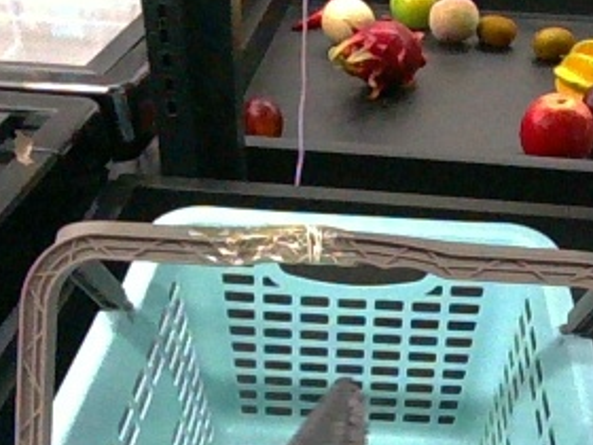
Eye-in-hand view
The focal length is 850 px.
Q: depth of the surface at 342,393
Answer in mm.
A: 100
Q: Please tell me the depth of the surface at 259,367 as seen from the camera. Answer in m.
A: 0.682
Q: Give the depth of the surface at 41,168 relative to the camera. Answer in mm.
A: 809
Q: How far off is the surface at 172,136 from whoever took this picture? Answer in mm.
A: 969
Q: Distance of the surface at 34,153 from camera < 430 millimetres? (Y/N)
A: N
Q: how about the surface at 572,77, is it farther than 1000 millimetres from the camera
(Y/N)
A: Y
